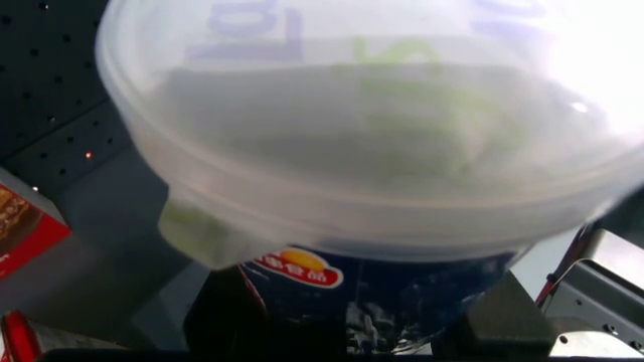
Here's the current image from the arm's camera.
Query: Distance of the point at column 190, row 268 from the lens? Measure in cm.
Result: 27.3 centimeters from the camera.
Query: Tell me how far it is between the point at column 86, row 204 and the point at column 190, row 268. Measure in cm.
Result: Close to 12.9 centimeters.
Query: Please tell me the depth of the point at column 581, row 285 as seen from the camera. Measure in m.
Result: Approximately 0.391 meters.
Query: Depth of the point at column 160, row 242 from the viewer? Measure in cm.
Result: 28.7 centimeters, roughly.
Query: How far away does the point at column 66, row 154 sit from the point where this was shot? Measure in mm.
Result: 308 millimeters, roughly.
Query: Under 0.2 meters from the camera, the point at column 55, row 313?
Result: no
